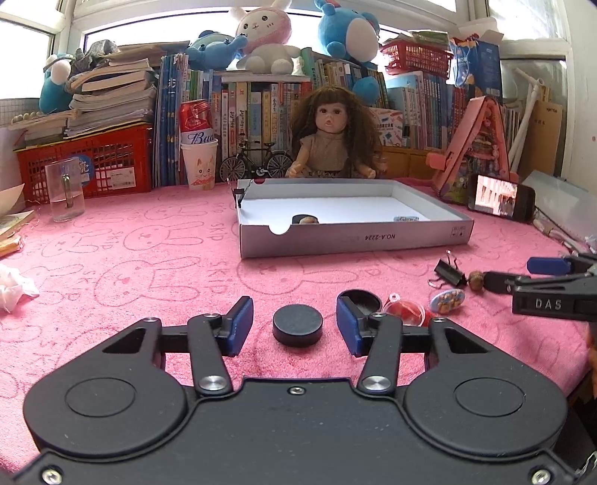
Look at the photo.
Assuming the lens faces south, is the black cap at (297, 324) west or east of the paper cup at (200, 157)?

west

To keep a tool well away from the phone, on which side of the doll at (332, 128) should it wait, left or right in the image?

left

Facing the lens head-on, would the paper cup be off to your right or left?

right

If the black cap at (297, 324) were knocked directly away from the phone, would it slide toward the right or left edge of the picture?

left

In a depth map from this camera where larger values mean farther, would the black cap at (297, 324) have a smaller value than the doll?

yes

